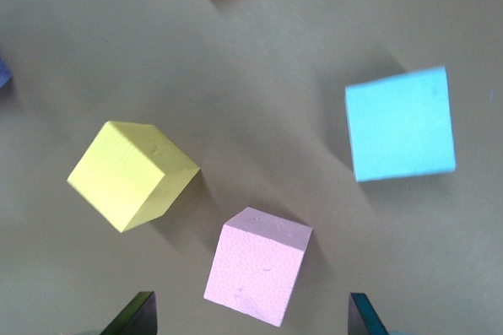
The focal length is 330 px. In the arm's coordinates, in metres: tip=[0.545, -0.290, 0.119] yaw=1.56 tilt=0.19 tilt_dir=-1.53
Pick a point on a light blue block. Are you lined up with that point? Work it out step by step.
Light blue block: at (398, 114)
Going straight down, the gripper lands at: (276, 267)
Offset right in the picture ≈ 0.080 m
Offset up in the picture ≈ 0.101 m
Picture right, in the arm's axes = (cos(yaw), sin(yaw)) = (cos(1.56), sin(1.56)) = (0.011, 1.000)
Picture up, in the arm's axes = (-sin(yaw), cos(yaw)) = (-1.000, 0.011)
Move = offset right * picture right + offset up * picture up = 0.080 * (0.011, 1.000) + 0.101 * (-1.000, 0.011) = (-0.100, 0.081) m
Goal = tip + move = (0.545, -0.290) + (-0.100, 0.081) = (0.445, -0.209) m
Length of the move = sqrt((-0.100)^2 + 0.081^2) = 0.129 m
Lined up (within 0.02 m)? 0.129 >= 0.02, so no
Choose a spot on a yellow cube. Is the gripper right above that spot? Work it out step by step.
Yellow cube: at (132, 173)
Going straight down, the gripper lands at: (276, 267)
Offset right in the picture ≈ -0.106 m
Offset up in the picture ≈ 0.067 m
Picture right, in the arm's axes = (cos(yaw), sin(yaw)) = (cos(1.56), sin(1.56)) = (0.011, 1.000)
Picture up, in the arm's axes = (-sin(yaw), cos(yaw)) = (-1.000, 0.011)
Move = offset right * picture right + offset up * picture up = -0.106 * (0.011, 1.000) + 0.067 * (-1.000, 0.011) = (-0.068, -0.105) m
Goal = tip + move = (0.545, -0.290) + (-0.068, -0.105) = (0.477, -0.395) m
Length of the move = sqrt((-0.068)^2 + (-0.105)^2) = 0.125 m
Lined up (within 0.02 m)? 0.125 >= 0.02, so no
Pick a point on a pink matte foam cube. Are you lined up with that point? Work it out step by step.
Pink matte foam cube: at (262, 246)
Going straight down, the gripper lands at: (276, 267)
Offset right in the picture ≈ -0.010 m
Offset up in the picture ≈ 0.014 m
Picture right, in the arm's axes = (cos(yaw), sin(yaw)) = (cos(1.56), sin(1.56)) = (0.011, 1.000)
Picture up, in the arm's axes = (-sin(yaw), cos(yaw)) = (-1.000, 0.011)
Move = offset right * picture right + offset up * picture up = -0.010 * (0.011, 1.000) + 0.014 * (-1.000, 0.011) = (-0.014, -0.010) m
Goal = tip + move = (0.545, -0.290) + (-0.014, -0.010) = (0.531, -0.300) m
Length of the move = sqrt((-0.014)^2 + (-0.010)^2) = 0.017 m
Lined up (within 0.02 m)? 0.017 < 0.02, so yes
